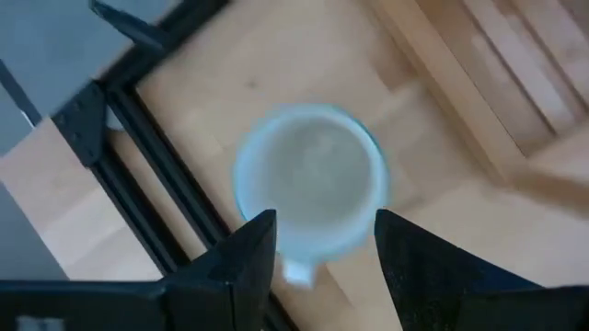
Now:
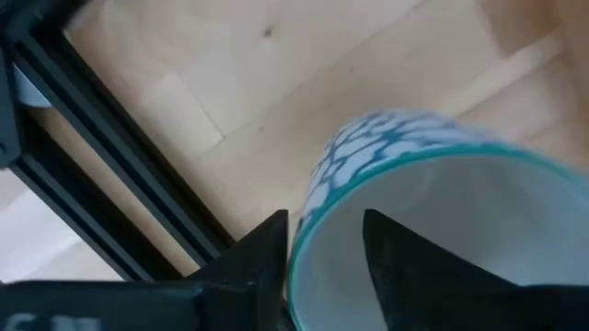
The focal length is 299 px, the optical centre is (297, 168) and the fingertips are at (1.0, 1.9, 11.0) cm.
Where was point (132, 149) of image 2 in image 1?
[167, 156]
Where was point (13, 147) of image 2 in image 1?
[96, 153]
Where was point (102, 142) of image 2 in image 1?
[149, 151]
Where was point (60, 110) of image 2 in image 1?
[128, 132]
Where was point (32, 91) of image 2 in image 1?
[114, 120]
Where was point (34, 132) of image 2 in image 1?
[108, 146]
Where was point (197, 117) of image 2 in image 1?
[207, 136]
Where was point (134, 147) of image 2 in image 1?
[168, 155]
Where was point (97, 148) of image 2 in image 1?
[145, 153]
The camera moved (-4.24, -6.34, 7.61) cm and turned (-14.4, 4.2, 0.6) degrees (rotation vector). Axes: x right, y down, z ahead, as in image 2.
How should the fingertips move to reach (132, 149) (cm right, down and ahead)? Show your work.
Match in image 1: (167, 156)
Lens distortion: small
Corrected for the turn = (167, 156) rotated by (14.4, -4.2, -0.6) degrees = (133, 78)
Parallax in y = 78 - 149 = -71 px
Pixels from centre = 78 - 168 = -90 px
Depth = (focal length * move down - pixels from centre * move ahead) / parallax = (299 * (-6.34) - (-90) * 7.61) / (-71) = (-1895.66 - (-684.9)) / (-71) = -1210.76 / (-71) = 17.1 cm
Right of the camera = (x - centre x) * depth / focal length = (132 - 297) * 17.1 / 299 = -9.4 cm
Down from the camera = (y - centre y) * depth / focal length = (149 - 168) * 17.1 / 299 = -1.1 cm
Offset = (right, down, depth) - fingertips = (-9.4, -1.1, 17.1) - (1.0, 1.9, 11.0) = (-10.4, -3.0, 6.1) cm
Would the fingertips close on that exact spot? no
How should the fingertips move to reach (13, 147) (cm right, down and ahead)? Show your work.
Match in image 1: (96, 153)
Lens distortion: small
Corrected for the turn = (96, 153) rotated by (14.4, -4.2, -0.6) degrees = (51, 74)
Parallax in y = 74 - 147 = -73 px
Pixels from centre = 74 - 168 = -94 px
Depth = (focal length * move down - pixels from centre * move ahead) / parallax = (299 * (-6.34) - (-94) * 7.61) / (-73) = (-1895.66 - (-715.34)) / (-73) = -1180.32 / (-73) = 16.2 cm
Right of the camera ~ -15.6 cm
Down from the camera ~ -1.2 cm
Offset = (right, down, depth) - fingertips = (-15.6, -1.2, 16.2) - (1.0, 1.9, 11.0) = (-16.6, -3.1, 5.2) cm
Would the fingertips close on that exact spot? no
